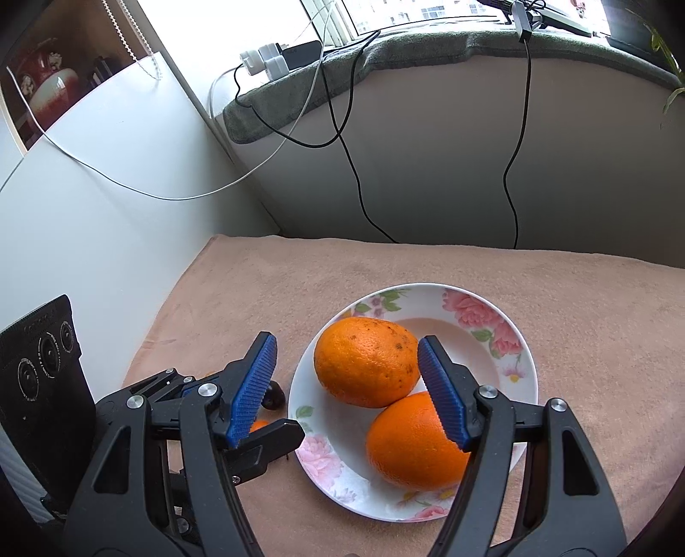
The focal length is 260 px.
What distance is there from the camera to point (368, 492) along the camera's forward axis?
12.7 centimetres

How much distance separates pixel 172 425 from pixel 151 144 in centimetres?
46.5

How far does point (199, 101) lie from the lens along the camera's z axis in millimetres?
372

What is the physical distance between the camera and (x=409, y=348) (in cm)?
15.4

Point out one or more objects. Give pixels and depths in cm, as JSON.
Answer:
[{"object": "floral dish", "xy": [520, 386], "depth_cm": 13.0}]

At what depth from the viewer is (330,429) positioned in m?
0.173

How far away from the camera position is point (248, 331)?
28.9 centimetres

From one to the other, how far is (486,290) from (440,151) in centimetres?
19.5

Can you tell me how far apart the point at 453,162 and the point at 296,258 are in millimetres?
240

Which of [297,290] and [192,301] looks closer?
[297,290]

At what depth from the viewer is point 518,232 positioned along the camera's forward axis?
339 mm

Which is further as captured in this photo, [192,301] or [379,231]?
[379,231]

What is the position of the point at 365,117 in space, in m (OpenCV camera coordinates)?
(0.029, -0.201, 0.303)

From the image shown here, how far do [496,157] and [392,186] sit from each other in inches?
6.38

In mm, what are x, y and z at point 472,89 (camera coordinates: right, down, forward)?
(145, -204, 219)

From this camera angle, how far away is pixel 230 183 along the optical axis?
0.492 metres

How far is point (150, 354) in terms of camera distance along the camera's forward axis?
1.085ft

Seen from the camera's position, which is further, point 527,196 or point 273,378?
point 527,196
